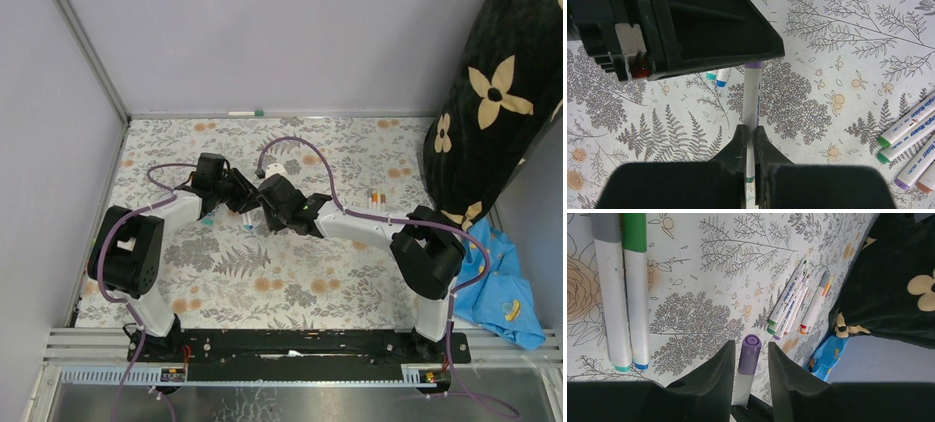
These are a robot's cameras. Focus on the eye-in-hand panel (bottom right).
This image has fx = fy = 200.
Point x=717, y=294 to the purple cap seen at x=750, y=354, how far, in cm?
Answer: Just about 9 cm.
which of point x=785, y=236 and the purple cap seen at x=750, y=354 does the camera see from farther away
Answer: point x=785, y=236
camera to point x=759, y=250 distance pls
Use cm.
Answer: It's roughly 22 cm from the lens.
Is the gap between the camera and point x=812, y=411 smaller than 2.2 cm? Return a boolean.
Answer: False
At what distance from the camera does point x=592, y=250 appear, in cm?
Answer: It's 11 cm away.
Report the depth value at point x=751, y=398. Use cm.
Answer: It's 17 cm away.
